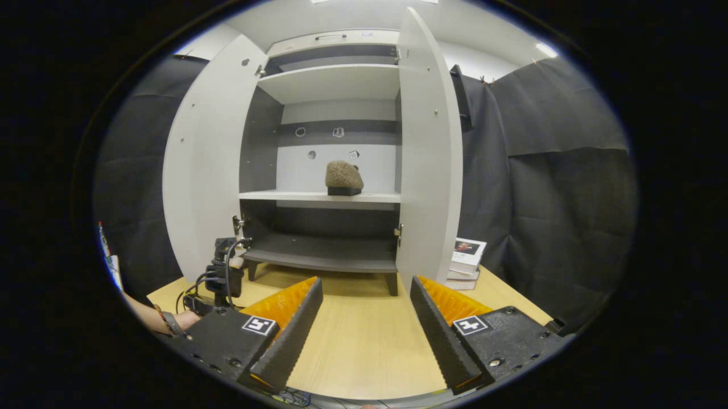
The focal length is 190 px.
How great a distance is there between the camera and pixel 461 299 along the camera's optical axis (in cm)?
9.5

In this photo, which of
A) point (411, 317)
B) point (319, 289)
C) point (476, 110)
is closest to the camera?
point (319, 289)

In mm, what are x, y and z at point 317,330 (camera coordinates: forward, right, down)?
(319, -110, 315)

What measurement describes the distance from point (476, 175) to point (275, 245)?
3.594ft

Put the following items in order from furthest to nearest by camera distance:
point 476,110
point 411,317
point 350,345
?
point 476,110, point 411,317, point 350,345

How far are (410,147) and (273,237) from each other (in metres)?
0.579

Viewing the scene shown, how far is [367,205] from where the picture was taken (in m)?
0.697

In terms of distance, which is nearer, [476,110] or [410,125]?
[410,125]

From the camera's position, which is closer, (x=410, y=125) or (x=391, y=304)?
(x=410, y=125)

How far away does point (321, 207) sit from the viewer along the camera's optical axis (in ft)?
2.319

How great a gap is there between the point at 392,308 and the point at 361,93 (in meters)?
0.832

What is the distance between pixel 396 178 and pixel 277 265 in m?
0.582

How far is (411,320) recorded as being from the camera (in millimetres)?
357

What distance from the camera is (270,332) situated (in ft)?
0.191

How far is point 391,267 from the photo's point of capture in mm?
427

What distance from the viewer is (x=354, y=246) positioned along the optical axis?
57.6cm

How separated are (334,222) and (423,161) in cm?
51.9

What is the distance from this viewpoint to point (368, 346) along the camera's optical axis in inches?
10.78

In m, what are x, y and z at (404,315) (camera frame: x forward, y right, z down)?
(0.379, 0.100, 0.305)

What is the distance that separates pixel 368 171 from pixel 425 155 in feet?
1.477

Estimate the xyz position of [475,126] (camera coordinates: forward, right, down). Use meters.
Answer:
(0.866, 0.687, -0.583)

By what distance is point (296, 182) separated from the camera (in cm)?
71.0

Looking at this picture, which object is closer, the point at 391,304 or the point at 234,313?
the point at 234,313
